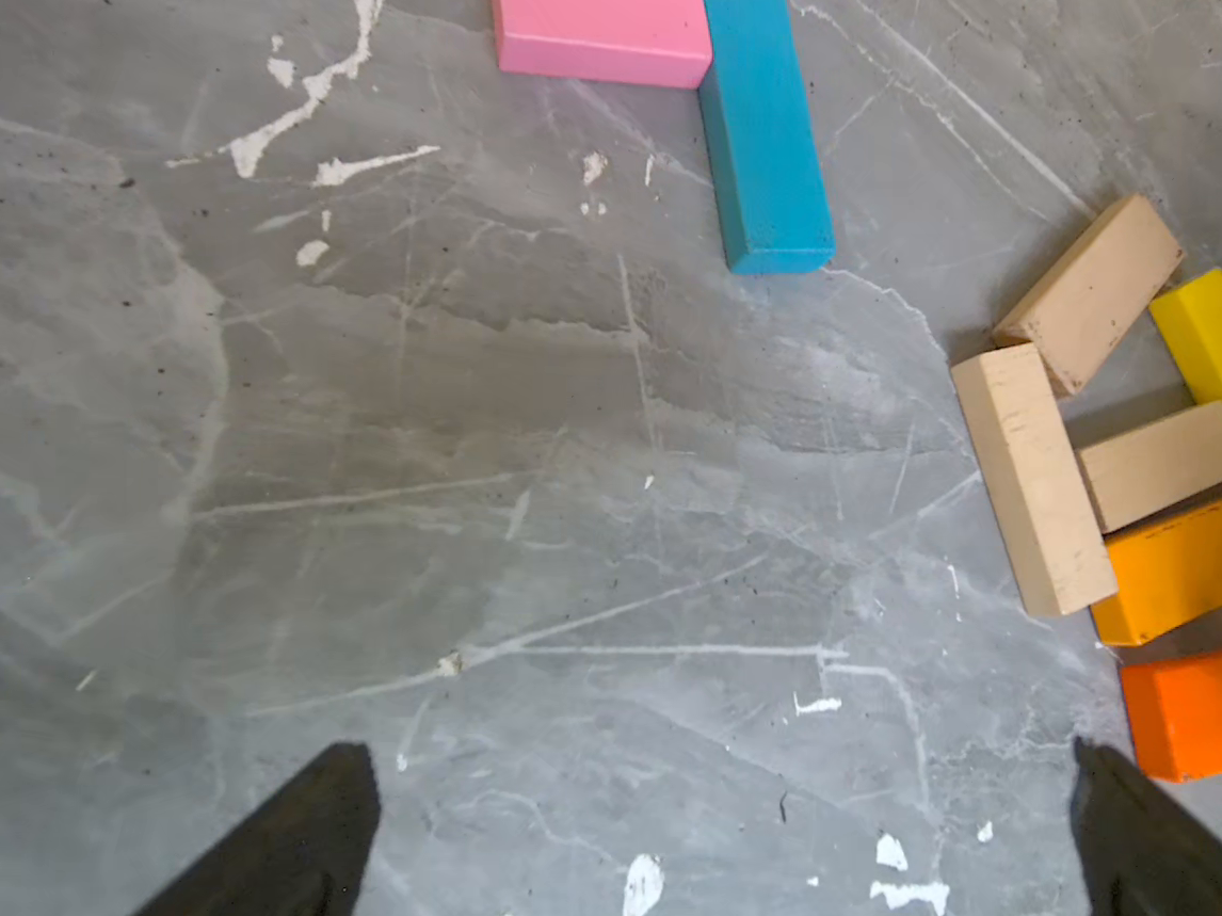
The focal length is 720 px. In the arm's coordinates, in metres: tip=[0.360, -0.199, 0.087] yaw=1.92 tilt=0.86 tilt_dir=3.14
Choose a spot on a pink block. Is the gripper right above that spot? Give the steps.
Pink block: at (600, 16)
Where the gripper would land: (581, 724)
Error right in the image ≈ -0.009 m (measured in the arm's xy plane; from this camera angle, the point appears right of the landing spot)
Error up in the image ≈ 0.170 m
Image right, in the arm's axes = (cos(yaw), sin(yaw)) = (cos(1.92), sin(1.92)) = (-0.342, 0.940)
Image up, in the arm's axes = (-sin(yaw), cos(yaw)) = (-0.940, -0.342)
Move = error right × image right + error up × image up = -0.009 × (-0.342, 0.940) + 0.170 × (-0.940, -0.342) = (-0.157, -0.067) m
Target = tip + move = (0.360, -0.199) + (-0.157, -0.067) = (0.203, -0.266) m
Length of the move = √((-0.157)² + (-0.067)²) = 0.171 m
Lined up (within 0.02 m)? 0.171 ≥ 0.02, so no
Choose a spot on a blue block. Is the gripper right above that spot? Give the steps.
Blue block: at (760, 116)
Where the gripper would land: (581, 724)
Error right in the image ≈ 0.040 m
Error up in the image ≈ 0.154 m
Image right, in the arm's axes = (cos(yaw), sin(yaw)) = (cos(1.92), sin(1.92)) = (-0.342, 0.940)
Image up, in the arm's axes = (-sin(yaw), cos(yaw)) = (-0.940, -0.342)
Move = error right × image right + error up × image up = 0.040 × (-0.342, 0.940) + 0.154 × (-0.940, -0.342) = (-0.158, -0.015) m
Target = tip + move = (0.360, -0.199) + (-0.158, -0.015) = (0.202, -0.214) m
Length of the move = √((-0.158)² + (-0.015)²) = 0.159 m
Lined up (within 0.02 m)? 0.159 ≥ 0.02, so no
